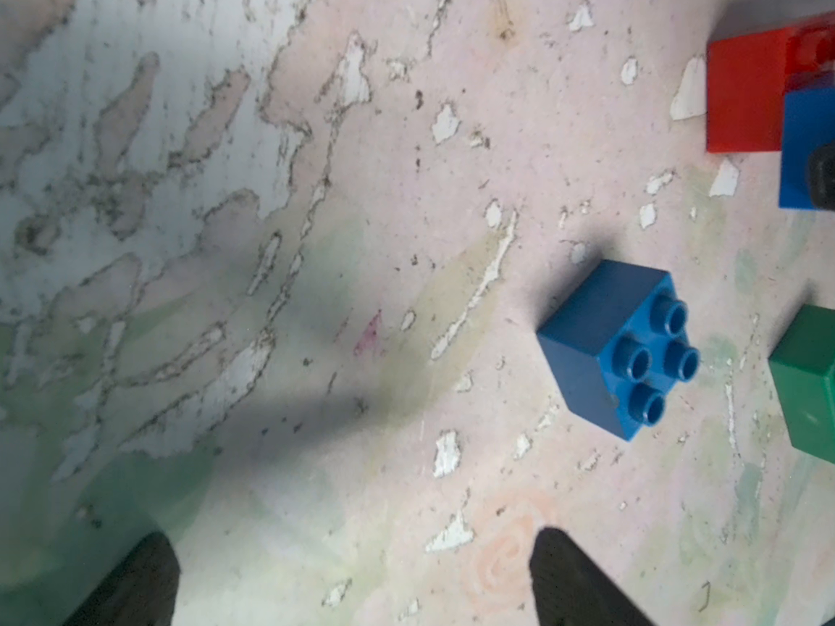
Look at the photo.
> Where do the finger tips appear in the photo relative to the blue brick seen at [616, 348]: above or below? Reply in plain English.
The finger tips appear below the blue brick seen at [616, 348] in the photo.
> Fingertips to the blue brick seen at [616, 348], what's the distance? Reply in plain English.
The Euclidean distance from the gripper fingertips to the blue brick seen at [616, 348] is 7.6 cm.
